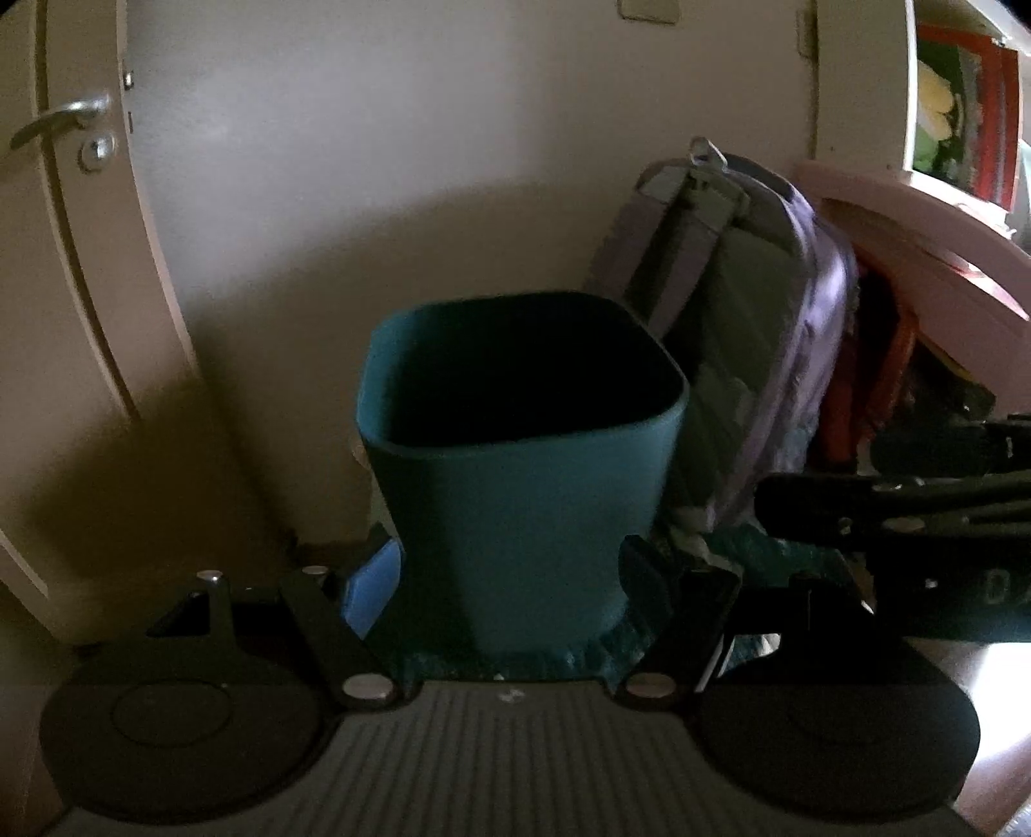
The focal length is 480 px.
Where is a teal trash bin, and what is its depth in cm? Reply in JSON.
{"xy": [522, 477], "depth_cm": 26.9}
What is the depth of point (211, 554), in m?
0.751
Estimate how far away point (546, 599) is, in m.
0.369
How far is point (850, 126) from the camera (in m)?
0.437
